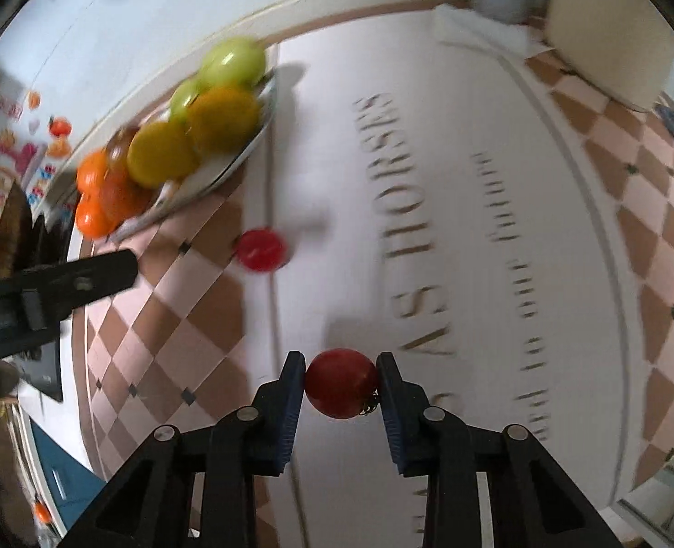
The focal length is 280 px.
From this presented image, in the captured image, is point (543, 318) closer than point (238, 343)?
Yes

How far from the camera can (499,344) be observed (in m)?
0.130

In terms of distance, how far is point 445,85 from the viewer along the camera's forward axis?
0.181 meters

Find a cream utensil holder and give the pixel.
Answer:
(615, 36)

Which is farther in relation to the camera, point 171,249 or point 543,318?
point 171,249

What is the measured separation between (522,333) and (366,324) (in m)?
0.089

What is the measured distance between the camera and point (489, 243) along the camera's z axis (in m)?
0.145

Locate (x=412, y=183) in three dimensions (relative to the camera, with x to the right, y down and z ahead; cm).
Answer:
(4.7, -5.7, 16.7)

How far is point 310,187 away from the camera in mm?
188

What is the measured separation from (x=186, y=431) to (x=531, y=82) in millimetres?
409

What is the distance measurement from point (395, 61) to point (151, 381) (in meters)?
0.358

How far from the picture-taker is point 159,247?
22.2 centimetres

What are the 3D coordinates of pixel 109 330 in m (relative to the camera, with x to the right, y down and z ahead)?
(-0.242, 0.056, 0.224)

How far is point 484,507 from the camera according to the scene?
0.098 m

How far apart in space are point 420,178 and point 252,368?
0.530 ft

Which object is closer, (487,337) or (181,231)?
(487,337)

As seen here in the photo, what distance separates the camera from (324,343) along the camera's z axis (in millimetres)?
158

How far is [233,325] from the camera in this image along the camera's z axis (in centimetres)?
17.8
